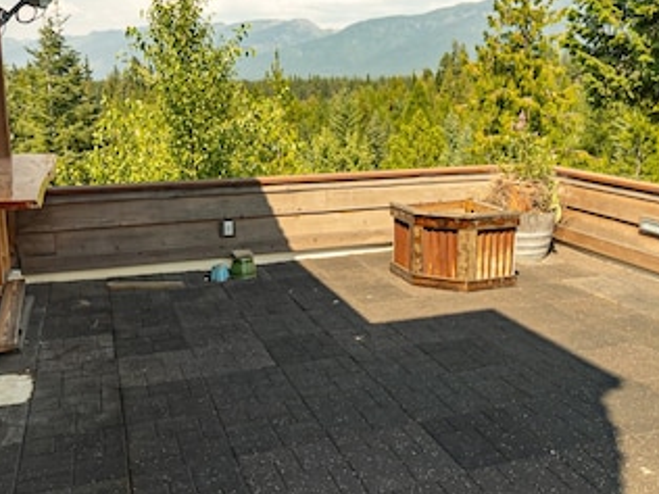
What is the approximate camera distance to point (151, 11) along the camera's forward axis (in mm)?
8280

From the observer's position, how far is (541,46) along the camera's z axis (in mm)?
19343

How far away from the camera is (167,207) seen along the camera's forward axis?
5614 millimetres

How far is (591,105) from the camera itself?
11.4 metres

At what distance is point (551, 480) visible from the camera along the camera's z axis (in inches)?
104

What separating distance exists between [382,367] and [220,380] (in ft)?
3.06

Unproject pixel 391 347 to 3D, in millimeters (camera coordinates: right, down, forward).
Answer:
(385, 625, 4057)

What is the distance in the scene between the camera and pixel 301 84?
2954 inches

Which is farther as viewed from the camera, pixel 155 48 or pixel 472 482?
pixel 155 48

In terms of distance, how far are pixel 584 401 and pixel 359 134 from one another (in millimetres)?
43457

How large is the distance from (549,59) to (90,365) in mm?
18968

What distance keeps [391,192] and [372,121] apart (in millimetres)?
41171

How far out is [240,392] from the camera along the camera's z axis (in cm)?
342

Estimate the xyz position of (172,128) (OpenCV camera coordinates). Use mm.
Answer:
(-2146, -1626, 8651)

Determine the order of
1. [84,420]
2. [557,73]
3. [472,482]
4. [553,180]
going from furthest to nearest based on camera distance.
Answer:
[557,73] > [553,180] > [84,420] > [472,482]

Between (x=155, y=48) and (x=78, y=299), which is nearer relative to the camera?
(x=78, y=299)

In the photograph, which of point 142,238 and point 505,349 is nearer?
point 505,349

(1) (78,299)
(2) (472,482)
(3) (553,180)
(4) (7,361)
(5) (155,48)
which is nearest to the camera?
(2) (472,482)

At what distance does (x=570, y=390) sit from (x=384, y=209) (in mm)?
3240

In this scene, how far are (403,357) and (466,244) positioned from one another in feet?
5.04

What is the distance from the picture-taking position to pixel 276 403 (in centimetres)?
330

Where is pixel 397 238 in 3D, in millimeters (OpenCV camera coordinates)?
(600, -80, 5710)

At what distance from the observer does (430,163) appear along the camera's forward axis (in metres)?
37.2
